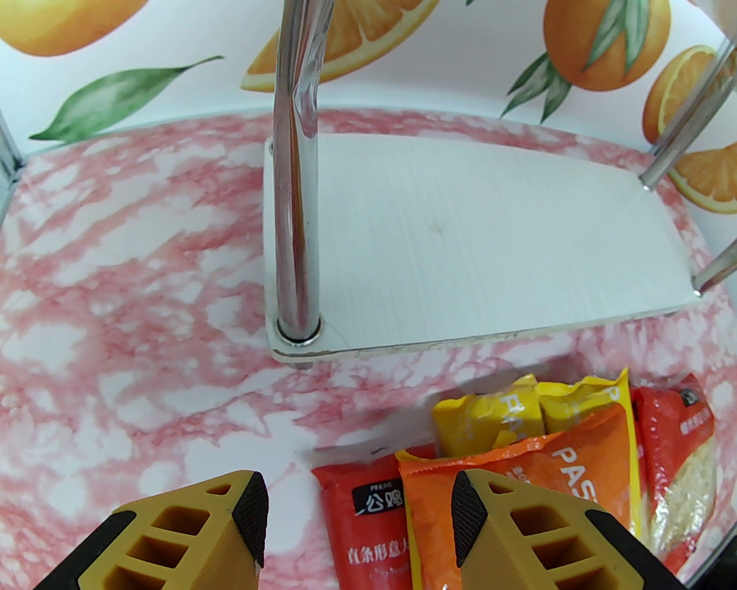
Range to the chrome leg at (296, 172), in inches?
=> I'd estimate 4.1 in.
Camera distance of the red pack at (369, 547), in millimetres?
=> Approximately 211 mm.
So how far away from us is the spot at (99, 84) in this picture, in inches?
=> About 13.4 in.
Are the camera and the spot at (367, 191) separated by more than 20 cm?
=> Yes
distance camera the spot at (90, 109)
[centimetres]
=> The camera is 36.5 cm from the spot at (90, 109).
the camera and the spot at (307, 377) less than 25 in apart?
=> Yes
